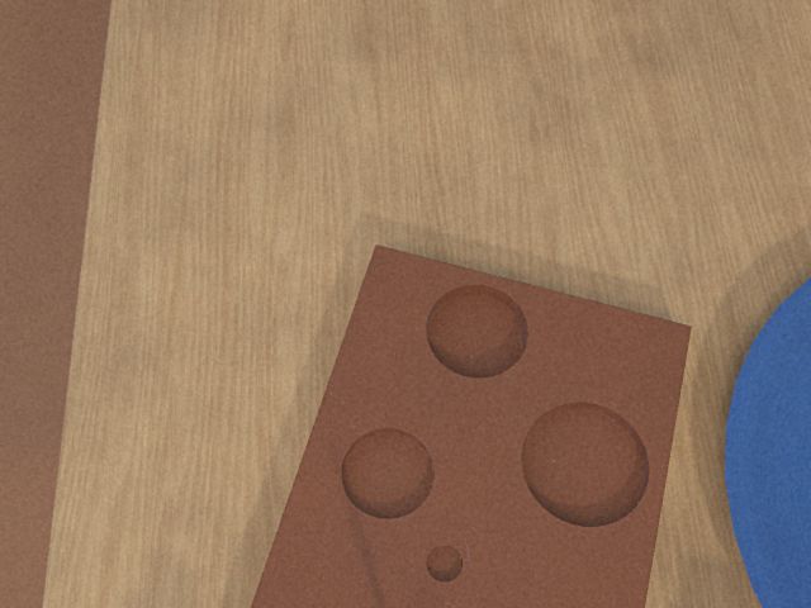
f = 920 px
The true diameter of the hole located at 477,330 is 46 mm.
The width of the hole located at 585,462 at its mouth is 54 mm.
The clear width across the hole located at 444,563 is 15 mm.
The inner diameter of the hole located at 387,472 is 39 mm.
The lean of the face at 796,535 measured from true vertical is 74°.
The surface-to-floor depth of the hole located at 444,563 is 4 mm.
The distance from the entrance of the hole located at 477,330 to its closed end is 10 mm.
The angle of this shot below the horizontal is 64°.
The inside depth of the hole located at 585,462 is 8 mm.
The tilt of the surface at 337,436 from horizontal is 0°.
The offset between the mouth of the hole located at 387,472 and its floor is 6 mm.
